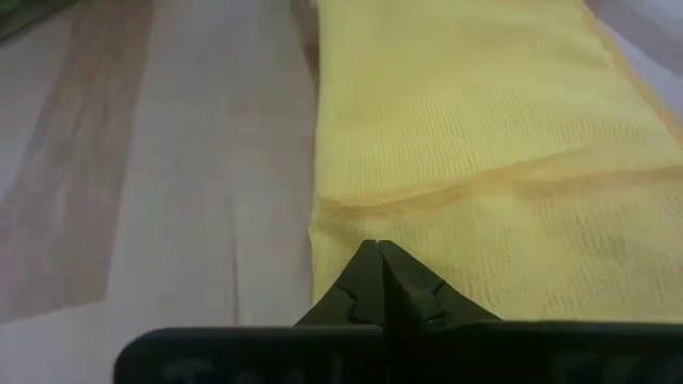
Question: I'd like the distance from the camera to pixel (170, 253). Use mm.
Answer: about 124 mm

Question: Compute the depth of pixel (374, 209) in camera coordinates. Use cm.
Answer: about 12.5 cm

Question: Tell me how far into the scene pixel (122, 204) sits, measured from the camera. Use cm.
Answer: about 13.7 cm

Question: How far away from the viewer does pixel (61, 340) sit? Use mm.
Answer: about 107 mm

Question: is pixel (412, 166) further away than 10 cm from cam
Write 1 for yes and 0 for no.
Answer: 1

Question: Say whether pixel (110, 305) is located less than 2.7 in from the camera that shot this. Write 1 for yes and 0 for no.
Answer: 0

